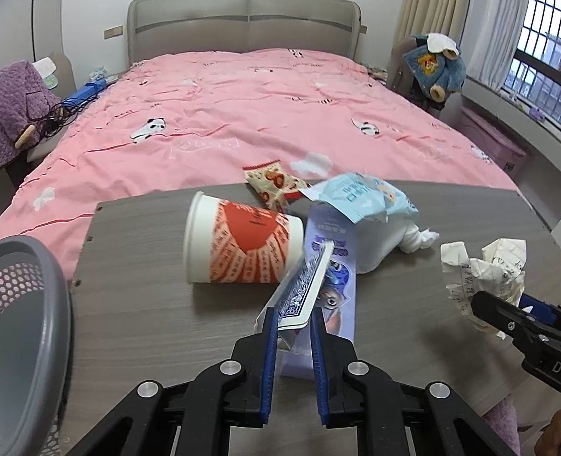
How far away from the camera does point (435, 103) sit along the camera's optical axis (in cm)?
143.0

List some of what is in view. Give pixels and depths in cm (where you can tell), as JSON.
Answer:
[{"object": "grey perforated plastic bin", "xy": [3, 351]}, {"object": "flat blue-patterned card box", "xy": [304, 290], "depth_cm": 13.7}, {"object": "red-and-white paper cup", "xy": [240, 247], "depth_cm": 17.5}, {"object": "grey wood-grain table", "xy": [141, 290], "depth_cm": 20.0}]

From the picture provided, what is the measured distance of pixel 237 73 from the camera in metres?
1.052

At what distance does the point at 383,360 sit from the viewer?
6.84 inches

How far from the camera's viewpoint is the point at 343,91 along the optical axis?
0.979m

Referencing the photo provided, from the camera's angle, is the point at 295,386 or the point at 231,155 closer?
the point at 295,386

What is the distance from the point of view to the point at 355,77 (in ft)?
4.435

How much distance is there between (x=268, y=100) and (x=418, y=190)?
0.550 meters

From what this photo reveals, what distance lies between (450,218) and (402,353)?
221 millimetres

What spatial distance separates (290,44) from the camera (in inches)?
69.56

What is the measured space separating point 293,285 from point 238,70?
1.269 meters

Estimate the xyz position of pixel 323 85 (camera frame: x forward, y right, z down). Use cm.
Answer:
(102.6, 17.6, -62.8)

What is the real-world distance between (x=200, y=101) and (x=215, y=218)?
71.0 centimetres

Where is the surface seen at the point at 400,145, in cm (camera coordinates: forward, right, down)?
(59.3, 29.5, -21.3)

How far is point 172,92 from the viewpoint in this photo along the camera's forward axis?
819mm

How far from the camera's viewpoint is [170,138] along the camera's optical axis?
534 mm

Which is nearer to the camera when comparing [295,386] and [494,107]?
[295,386]

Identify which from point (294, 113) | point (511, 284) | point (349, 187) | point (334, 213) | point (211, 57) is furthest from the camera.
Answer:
point (211, 57)
